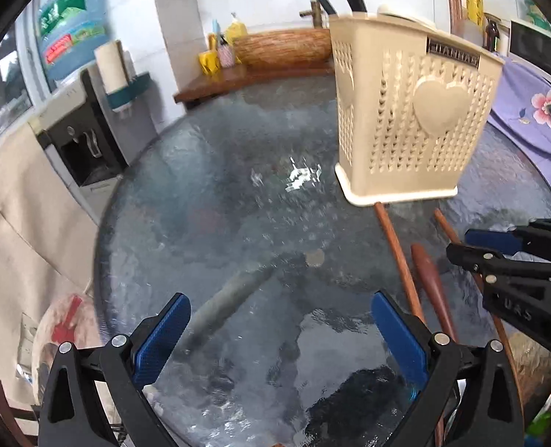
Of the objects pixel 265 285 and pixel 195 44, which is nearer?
pixel 265 285

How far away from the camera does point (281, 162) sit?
253 mm

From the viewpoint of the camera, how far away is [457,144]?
0.137 m

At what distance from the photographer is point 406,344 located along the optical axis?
6.7cm

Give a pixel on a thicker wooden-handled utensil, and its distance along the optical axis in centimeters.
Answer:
(431, 279), 12.5 centimeters

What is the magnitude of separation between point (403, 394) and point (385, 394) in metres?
0.012

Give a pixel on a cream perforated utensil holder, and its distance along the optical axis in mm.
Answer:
(411, 117), 124 mm

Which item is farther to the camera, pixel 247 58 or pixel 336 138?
pixel 247 58

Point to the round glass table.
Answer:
(245, 220)

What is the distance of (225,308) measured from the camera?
151 mm

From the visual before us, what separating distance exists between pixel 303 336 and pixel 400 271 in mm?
84

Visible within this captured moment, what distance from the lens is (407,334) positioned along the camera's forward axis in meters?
0.068

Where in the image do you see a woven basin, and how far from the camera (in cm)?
(282, 48), 54.8 cm

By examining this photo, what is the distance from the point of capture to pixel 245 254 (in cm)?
17.9

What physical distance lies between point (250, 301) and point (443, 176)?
0.204 metres

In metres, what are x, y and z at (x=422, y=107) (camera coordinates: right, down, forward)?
(0.101, -0.081, 0.116)

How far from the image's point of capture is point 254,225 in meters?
0.197

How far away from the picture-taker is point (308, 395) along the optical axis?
0.345 feet

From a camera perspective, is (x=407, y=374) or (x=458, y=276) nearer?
(x=407, y=374)

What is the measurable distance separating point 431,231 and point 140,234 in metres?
0.287

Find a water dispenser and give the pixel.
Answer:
[87, 128]

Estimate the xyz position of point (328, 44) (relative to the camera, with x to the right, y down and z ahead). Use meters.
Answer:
(0.177, -0.624, 0.580)
